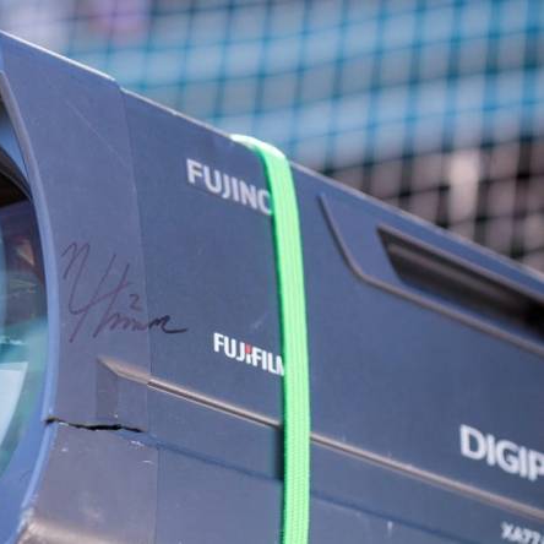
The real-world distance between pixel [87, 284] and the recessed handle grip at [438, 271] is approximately 282 millimetres.
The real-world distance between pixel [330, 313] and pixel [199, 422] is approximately 108 millimetres.
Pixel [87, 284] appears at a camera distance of 1024 millimetres.
